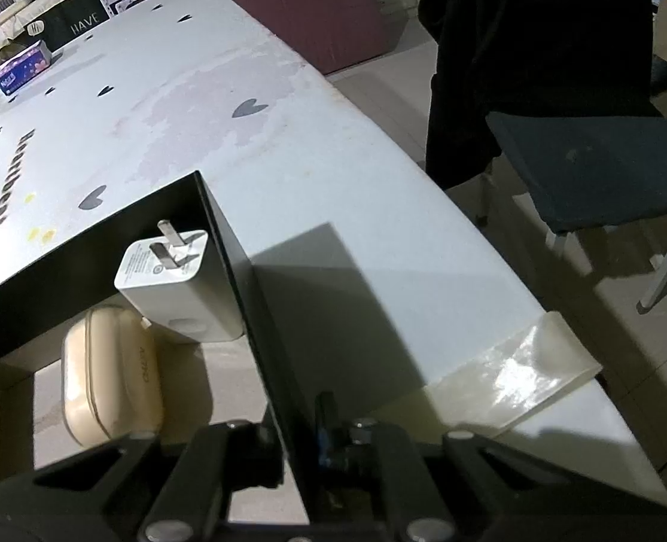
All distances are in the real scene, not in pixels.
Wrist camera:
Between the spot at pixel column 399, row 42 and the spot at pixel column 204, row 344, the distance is two hundred one centimetres.
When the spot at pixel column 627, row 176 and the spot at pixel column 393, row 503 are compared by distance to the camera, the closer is the spot at pixel column 393, row 503.
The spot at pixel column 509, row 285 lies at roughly twenty centimetres from the camera.
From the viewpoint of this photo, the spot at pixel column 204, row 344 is twenty-one centimetres away.
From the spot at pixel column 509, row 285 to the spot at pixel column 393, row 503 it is sixteen centimetres.
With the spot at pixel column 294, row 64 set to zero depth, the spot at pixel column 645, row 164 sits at twenty-four centimetres.
